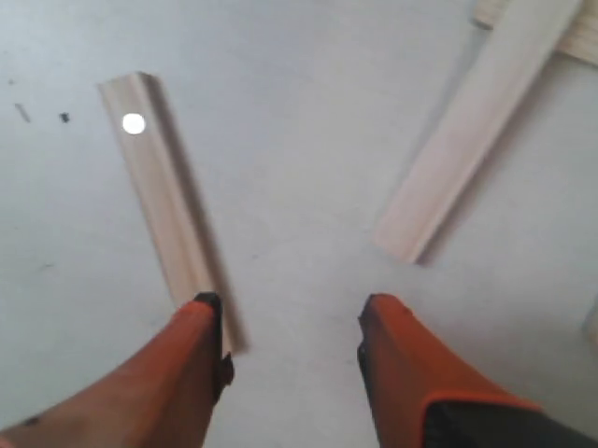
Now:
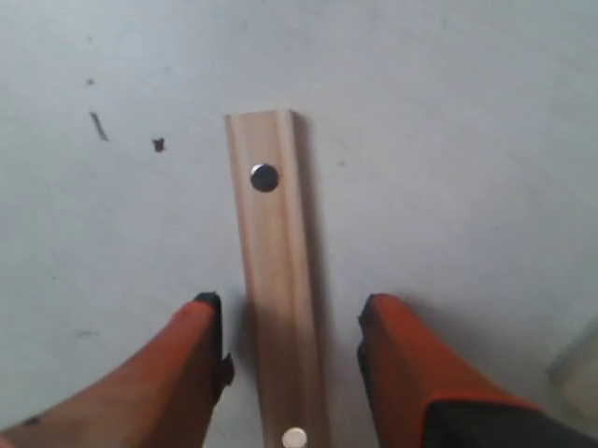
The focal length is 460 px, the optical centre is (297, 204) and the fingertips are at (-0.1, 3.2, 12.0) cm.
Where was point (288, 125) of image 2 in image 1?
[140, 84]
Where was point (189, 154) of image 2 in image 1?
[85, 120]
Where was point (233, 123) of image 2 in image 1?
[104, 90]
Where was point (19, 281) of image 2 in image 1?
out of view
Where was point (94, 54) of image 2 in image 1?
[11, 63]
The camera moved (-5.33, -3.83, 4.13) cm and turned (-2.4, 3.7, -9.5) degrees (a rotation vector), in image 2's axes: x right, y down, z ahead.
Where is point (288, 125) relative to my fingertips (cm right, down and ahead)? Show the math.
In image 1: (140, 84)
Lens distortion: small
Without the rotation = (140, 84) rotated by (2.4, -3.7, 9.5) degrees = (128, 32)
Parallax in x = 128 - 288 = -160 px
Pixels from centre = 128 - 297 = -169 px
Depth = (focal length * move right - pixels from centre * move ahead) / parallax = (460 * (-5.33) - (-169) * 4.13) / (-160) = (-2451.8 - (-697.97)) / (-160) = -1753.83 / (-160) = 11.0 cm
Right of the camera = (x - centre x) * depth / focal length = (288 - 297) * 11.0 / 460 = -0.2 cm
Down from the camera = (y - centre y) * depth / focal length = (125 - 204) * 11.0 / 460 = -1.9 cm
From the fingertips = (right, down, depth) - fingertips = (-0.2, -1.9, 11.0) - (-0.1, 3.2, 12.0) = (-0.1, -5.1, -1.0) cm
Between the fingers? no
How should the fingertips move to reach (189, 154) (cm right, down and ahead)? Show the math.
In image 1: (85, 120)
Lens distortion: small
Without the rotation = (85, 120) rotated by (2.4, -3.7, 9.5) degrees = (65, 59)
Parallax in x = 65 - 189 = -124 px
Pixels from centre = 65 - 297 = -232 px
Depth = (focal length * move right - pixels from centre * move ahead) / parallax = (460 * (-5.33) - (-232) * 4.13) / (-124) = (-2451.8 - (-958.16)) / (-124) = -1493.64 / (-124) = 12.0 cm
Right of the camera = (x - centre x) * depth / focal length = (189 - 297) * 12.0 / 460 = -2.8 cm
Down from the camera = (y - centre y) * depth / focal length = (154 - 204) * 12.0 / 460 = -1.3 cm
From the fingertips = (right, down, depth) - fingertips = (-2.8, -1.3, 12.0) - (-0.1, 3.2, 12.0) = (-2.7, -4.5, 0.0) cm
Between the fingers? no
